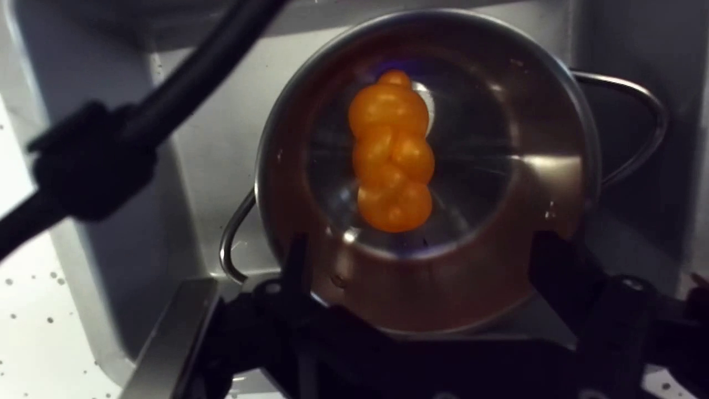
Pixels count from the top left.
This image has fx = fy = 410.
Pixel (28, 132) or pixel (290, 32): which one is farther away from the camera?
Pixel (290, 32) is further away.
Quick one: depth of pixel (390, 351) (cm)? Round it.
Close to 8 cm.
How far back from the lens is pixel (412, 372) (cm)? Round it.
Estimated at 7 cm.
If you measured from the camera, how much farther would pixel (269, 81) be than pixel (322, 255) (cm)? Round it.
3 cm behind.
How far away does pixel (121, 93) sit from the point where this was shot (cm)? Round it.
The camera is 21 cm from pixel (121, 93).
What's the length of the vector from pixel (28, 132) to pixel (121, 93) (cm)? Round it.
About 5 cm, straight-line.
